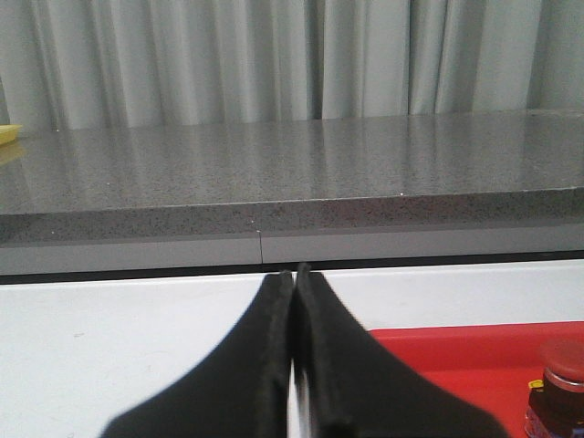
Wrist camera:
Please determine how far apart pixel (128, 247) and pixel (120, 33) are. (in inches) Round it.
My estimate is 27 in.

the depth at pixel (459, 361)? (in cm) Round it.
Roughly 39 cm from the viewpoint.

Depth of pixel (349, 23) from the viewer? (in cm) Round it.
That's 106 cm.

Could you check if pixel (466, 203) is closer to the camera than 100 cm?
Yes

